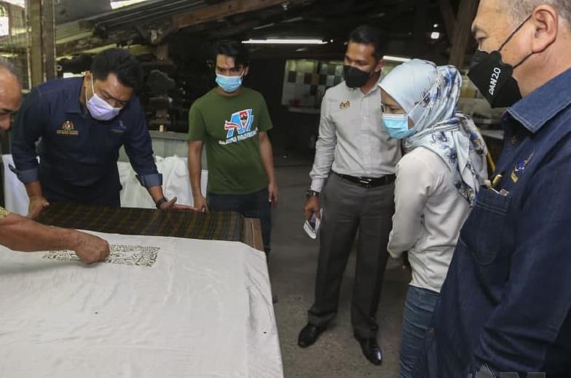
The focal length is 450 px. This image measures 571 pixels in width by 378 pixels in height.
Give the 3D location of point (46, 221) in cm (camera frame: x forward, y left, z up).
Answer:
(206, 115, -15)

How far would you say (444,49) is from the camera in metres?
6.43

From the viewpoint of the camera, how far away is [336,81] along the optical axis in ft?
31.7

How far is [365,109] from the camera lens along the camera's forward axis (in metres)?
2.54

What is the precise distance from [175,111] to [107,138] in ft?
9.57

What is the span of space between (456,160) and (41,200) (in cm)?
201

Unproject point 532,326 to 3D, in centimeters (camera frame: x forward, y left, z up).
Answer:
(84, -44, -25)

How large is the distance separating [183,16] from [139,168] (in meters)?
2.79

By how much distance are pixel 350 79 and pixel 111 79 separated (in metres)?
1.24

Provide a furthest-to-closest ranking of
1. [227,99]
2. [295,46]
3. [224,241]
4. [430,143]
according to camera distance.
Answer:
[295,46], [227,99], [224,241], [430,143]

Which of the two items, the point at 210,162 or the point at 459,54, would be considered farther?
the point at 459,54

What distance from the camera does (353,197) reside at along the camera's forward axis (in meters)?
2.60

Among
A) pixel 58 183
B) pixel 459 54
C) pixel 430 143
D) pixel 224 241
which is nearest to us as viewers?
pixel 430 143

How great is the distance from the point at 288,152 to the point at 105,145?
7.45 metres

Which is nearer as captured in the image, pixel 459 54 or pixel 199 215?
pixel 199 215

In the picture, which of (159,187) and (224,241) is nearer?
(224,241)

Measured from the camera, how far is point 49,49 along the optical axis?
356 cm

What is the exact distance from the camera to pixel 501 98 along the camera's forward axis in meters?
1.08

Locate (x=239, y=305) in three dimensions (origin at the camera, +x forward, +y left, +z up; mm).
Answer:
(1493, 159, -394)

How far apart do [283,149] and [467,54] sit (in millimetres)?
5225

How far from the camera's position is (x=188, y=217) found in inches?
96.2

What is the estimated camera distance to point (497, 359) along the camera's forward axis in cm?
88

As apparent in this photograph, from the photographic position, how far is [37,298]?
4.60ft
